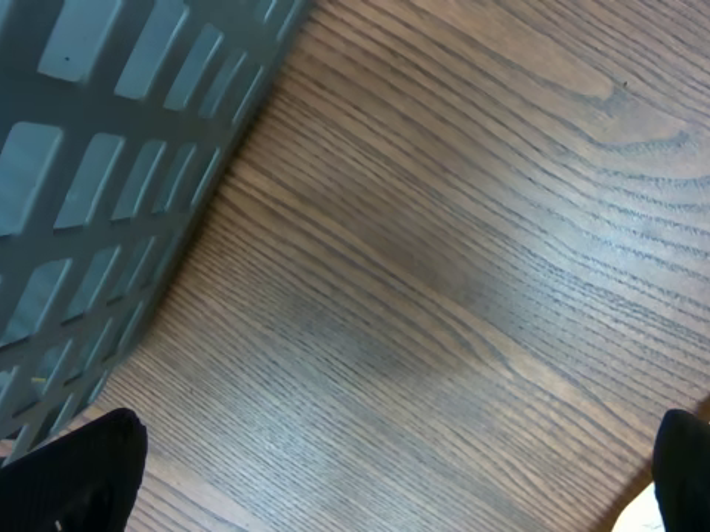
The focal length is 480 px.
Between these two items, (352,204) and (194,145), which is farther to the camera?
(352,204)

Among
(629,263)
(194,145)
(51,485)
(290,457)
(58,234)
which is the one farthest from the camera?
(290,457)

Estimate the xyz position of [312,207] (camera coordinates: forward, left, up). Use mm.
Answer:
(238, 20, 29)

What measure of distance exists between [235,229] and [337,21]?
4.38 inches

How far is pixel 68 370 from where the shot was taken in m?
0.17

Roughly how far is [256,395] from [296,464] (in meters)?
0.04

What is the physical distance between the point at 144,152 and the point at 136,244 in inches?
1.53

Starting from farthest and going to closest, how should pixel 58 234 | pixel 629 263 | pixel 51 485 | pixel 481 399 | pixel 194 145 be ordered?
pixel 481 399 → pixel 629 263 → pixel 194 145 → pixel 58 234 → pixel 51 485

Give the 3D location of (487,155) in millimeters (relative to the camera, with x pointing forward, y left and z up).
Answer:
(220, -62, 51)

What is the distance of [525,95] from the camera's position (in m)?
0.21

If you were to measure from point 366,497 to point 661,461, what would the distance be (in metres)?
0.19

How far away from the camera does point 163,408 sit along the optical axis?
26.6 cm

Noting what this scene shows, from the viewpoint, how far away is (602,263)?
0.22m

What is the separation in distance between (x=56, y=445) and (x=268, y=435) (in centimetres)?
18.8

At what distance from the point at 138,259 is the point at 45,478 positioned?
0.382 feet

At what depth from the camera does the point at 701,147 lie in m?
0.20

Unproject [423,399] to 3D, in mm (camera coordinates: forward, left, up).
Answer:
(239, -35, -67)

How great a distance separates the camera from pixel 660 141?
0.20 m

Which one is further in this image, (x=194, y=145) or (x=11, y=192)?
(x=11, y=192)

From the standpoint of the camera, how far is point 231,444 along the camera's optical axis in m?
0.26

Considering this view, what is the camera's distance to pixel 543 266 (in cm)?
22.1

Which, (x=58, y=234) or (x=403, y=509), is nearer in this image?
(x=58, y=234)

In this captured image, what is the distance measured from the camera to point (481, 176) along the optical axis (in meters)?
0.22
